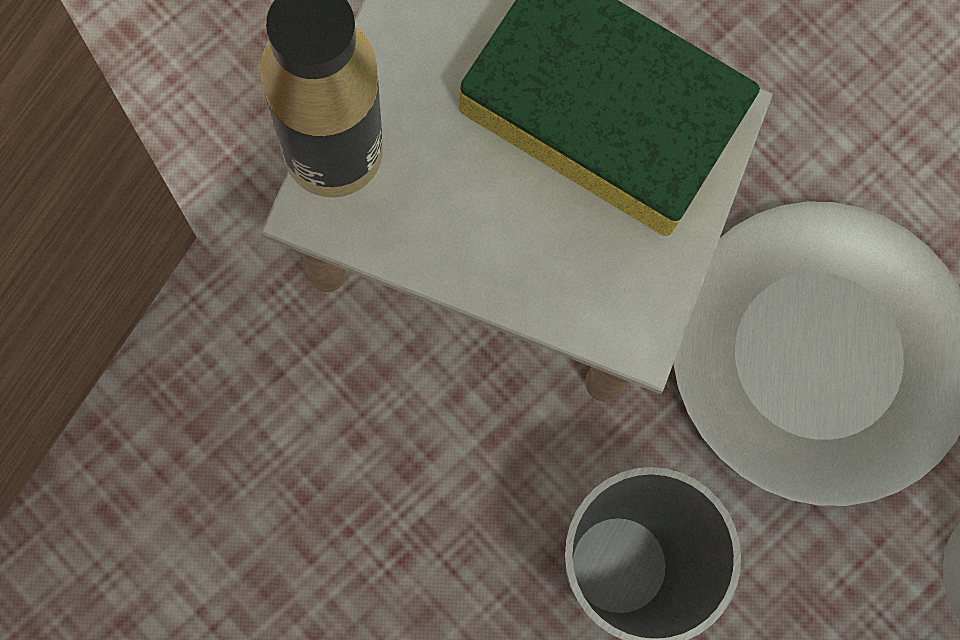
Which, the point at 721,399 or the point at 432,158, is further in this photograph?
the point at 721,399

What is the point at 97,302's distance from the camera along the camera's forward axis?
631mm

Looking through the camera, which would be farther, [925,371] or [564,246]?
[925,371]

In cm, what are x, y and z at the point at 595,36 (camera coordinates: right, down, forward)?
(4.8, -11.9, 60.8)

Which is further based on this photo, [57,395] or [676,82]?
[57,395]

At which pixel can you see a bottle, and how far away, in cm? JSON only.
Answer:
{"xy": [322, 95], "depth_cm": 51.5}

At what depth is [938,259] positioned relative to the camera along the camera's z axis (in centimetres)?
71.3

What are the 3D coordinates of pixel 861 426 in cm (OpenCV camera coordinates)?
(18.6, 5.2, 70.7)

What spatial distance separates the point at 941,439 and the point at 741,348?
10.4cm

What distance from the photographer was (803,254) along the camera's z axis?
719mm

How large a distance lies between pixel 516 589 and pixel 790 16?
326mm

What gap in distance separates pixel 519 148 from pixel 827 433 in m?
0.21

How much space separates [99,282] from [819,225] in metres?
0.34

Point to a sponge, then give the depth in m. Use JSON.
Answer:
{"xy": [608, 102], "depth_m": 0.602}

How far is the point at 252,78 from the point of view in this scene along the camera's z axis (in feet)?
2.41

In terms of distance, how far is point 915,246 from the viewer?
71.5 centimetres

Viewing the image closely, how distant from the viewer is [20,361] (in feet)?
1.92

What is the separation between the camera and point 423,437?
27.60 inches

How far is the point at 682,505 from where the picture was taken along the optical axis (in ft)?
2.05
